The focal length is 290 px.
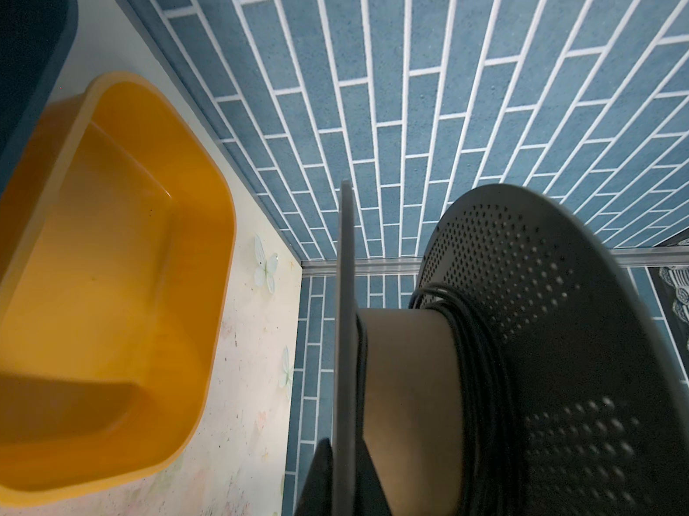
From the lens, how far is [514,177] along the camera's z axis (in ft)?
1.647

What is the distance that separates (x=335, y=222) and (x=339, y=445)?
1.927 ft

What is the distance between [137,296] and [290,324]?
42.1 cm

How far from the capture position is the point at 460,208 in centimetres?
15.2

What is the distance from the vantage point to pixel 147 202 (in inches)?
11.01

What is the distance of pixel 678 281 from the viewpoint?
685 millimetres

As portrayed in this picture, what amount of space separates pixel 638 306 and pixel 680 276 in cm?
93.8

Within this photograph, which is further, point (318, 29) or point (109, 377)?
point (318, 29)

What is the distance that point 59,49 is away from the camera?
0.158 meters

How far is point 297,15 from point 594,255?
34.4 centimetres

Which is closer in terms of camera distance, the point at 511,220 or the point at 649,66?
the point at 511,220

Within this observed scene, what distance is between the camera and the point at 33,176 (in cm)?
15.1

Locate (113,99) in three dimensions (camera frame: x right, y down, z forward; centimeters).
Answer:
(-16.1, -10.2, 20.9)

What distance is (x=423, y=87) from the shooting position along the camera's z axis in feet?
1.222

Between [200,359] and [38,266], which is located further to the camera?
[200,359]

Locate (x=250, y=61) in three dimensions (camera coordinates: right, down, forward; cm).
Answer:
(-10.9, -20.8, 35.2)

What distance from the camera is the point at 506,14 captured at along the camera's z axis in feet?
1.002

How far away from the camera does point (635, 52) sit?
331 mm

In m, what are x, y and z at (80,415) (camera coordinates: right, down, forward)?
(-0.195, 0.108, 0.205)

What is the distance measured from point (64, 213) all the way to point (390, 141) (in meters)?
0.378

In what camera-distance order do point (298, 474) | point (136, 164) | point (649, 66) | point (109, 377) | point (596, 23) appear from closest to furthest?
point (109, 377), point (136, 164), point (596, 23), point (649, 66), point (298, 474)

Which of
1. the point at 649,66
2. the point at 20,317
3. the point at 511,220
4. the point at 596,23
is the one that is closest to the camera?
the point at 511,220

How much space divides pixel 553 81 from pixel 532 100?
2.5 cm
